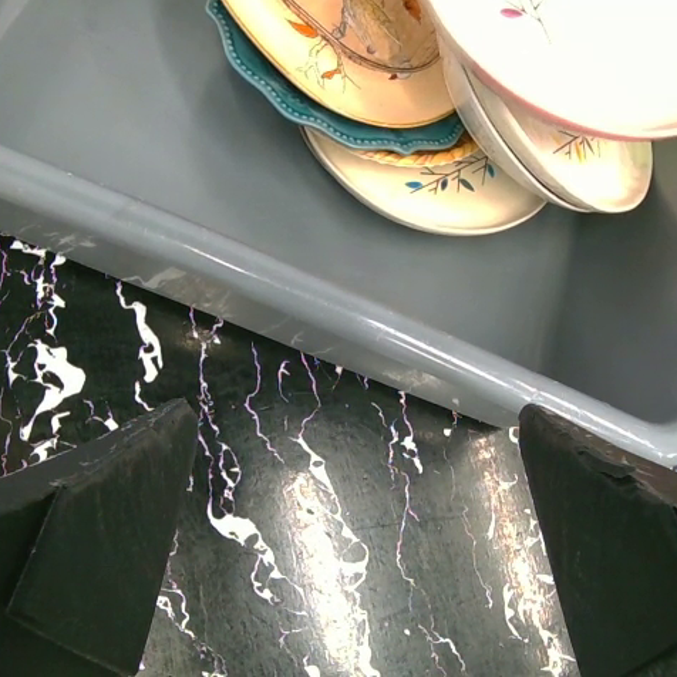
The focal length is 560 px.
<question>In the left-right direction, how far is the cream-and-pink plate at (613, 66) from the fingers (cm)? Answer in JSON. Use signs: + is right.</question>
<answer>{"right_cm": 13.0}</answer>
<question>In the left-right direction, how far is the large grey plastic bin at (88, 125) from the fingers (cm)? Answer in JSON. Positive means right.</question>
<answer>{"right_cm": -18.9}</answer>
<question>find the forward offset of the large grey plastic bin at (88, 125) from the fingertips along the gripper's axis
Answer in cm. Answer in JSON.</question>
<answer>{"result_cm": 26.9}</answer>
